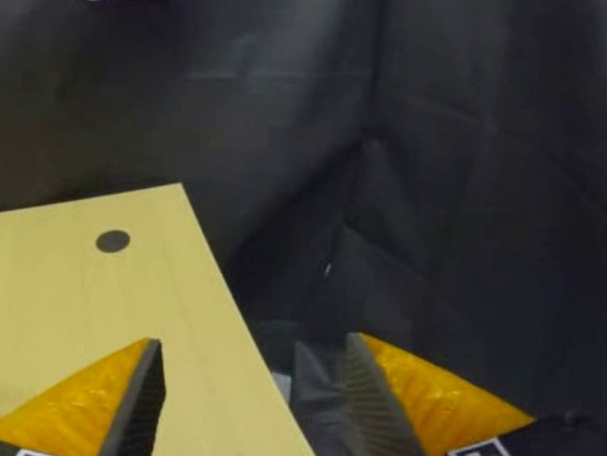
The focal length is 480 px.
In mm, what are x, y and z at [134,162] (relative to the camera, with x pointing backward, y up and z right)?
(-836, 135, -306)

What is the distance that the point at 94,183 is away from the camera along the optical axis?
82.5cm

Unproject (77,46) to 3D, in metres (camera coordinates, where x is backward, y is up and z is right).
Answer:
(-0.660, 0.328, -0.355)

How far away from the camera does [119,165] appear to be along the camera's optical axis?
32.56 inches

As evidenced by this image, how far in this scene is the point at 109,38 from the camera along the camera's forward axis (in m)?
0.676

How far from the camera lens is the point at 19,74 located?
0.644 meters

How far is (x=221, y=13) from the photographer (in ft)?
2.410

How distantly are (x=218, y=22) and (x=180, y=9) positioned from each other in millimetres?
73

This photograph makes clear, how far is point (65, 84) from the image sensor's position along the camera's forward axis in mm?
690

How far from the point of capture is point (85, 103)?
72.7cm

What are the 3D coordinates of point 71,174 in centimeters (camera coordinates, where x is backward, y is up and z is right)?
(-79.5, 10.6, -41.5)

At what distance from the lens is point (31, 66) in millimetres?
646

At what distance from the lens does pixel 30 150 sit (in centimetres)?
73.3
